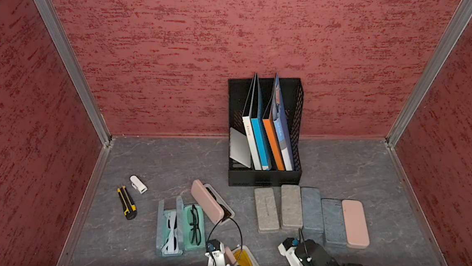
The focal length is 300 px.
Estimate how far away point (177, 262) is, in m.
0.911
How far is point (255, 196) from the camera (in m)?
1.018
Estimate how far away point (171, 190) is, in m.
1.069
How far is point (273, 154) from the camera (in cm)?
98.1
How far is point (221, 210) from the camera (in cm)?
93.2
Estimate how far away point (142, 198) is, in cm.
104.8
